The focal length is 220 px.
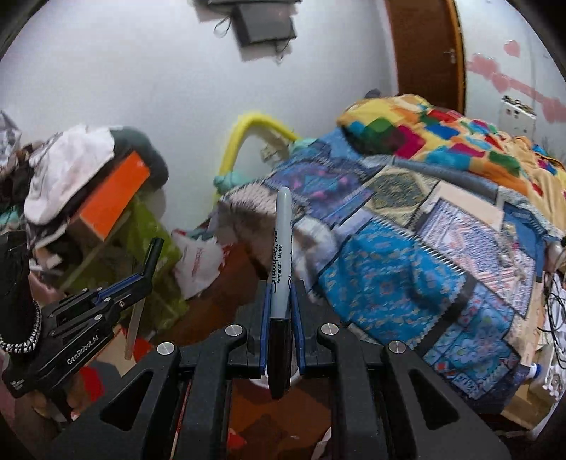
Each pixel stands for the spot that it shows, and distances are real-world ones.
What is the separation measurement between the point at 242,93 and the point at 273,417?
1.481 meters

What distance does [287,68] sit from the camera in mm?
1113

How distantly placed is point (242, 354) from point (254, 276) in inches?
36.03

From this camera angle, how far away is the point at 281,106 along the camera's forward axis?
4.023 ft

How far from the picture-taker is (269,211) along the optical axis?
47.4 cm

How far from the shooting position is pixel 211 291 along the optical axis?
958 millimetres

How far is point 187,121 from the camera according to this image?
909 mm

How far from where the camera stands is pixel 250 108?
1098 mm

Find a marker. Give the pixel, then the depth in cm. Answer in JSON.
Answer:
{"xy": [281, 269], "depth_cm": 10.9}

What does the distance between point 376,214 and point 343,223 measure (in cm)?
8.1

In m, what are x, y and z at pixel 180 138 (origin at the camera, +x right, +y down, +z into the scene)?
(-0.469, -0.468, 0.926)

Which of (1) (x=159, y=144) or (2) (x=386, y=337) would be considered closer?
(2) (x=386, y=337)

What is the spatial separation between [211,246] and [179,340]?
456 mm

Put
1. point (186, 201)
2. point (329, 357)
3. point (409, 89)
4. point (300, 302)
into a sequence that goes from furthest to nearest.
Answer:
point (409, 89) → point (186, 201) → point (300, 302) → point (329, 357)

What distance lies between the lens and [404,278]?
1.107 ft

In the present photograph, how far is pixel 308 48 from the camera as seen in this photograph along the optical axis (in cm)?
111.4

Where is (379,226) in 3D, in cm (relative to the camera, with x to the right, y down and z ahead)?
(21.4, -1.7, 41.9)

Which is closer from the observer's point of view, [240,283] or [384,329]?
[384,329]
